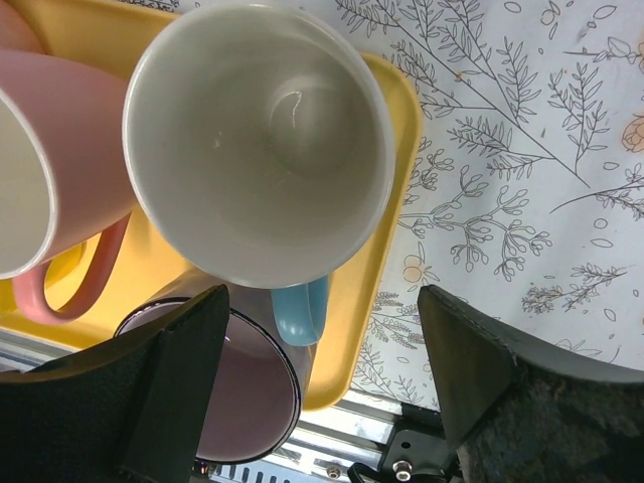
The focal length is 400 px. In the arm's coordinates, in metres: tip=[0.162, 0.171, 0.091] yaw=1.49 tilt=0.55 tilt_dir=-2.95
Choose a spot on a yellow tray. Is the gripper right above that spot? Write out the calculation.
Yellow tray: at (104, 34)
Spot straight below the gripper: (323, 295)
Gap right in the image ≈ -0.131 m
Gap up in the image ≈ 0.105 m
Image right, in the arm's axes = (cos(yaw), sin(yaw)) = (cos(1.49), sin(1.49)) = (0.081, 0.997)
Image up, in the arm's axes = (-sin(yaw), cos(yaw)) = (-0.997, 0.081)
Move = gap right * image right + gap up * image up = -0.131 * (0.081, 0.997) + 0.105 * (-0.997, 0.081) = (-0.115, -0.122) m
Target = tip + move = (0.162, 0.171) + (-0.115, -0.122) = (0.047, 0.049) m
Distance to move = sqrt((-0.115)^2 + (-0.122)^2) = 0.168 m
Lined up (within 0.02 m)? 0.168 >= 0.02, so no
